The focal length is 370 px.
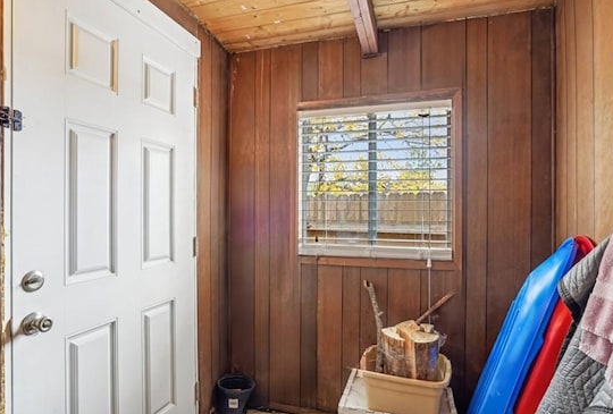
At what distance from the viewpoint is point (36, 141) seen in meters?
1.13

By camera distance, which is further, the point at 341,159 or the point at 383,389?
the point at 341,159

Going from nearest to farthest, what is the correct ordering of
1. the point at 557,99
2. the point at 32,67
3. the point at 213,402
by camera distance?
the point at 32,67 → the point at 557,99 → the point at 213,402

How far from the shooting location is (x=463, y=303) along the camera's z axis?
197cm

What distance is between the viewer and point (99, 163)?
137cm

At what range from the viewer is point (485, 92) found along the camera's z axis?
6.36 ft

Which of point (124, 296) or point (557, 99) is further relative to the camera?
point (557, 99)

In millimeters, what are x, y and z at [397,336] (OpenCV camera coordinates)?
(405, 575, 1641)

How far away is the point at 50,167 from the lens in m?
1.17

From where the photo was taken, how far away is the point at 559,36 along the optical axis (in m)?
1.79

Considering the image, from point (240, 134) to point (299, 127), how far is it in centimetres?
39

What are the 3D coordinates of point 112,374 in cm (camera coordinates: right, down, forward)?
(-77, 67, 144)

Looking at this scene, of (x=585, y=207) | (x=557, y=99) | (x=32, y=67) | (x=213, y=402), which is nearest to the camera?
(x=32, y=67)

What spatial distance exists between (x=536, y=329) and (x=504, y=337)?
1.00 ft

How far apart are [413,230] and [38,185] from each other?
5.70ft

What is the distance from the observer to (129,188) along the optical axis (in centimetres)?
151

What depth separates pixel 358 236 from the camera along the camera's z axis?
7.09 ft

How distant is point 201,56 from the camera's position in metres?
2.03

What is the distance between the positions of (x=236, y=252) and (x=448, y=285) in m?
1.27

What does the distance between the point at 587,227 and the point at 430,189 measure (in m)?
0.74

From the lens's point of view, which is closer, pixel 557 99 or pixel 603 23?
pixel 603 23

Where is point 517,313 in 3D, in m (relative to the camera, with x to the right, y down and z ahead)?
(0.89, 0.45, 1.58)

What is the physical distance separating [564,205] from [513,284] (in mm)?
462
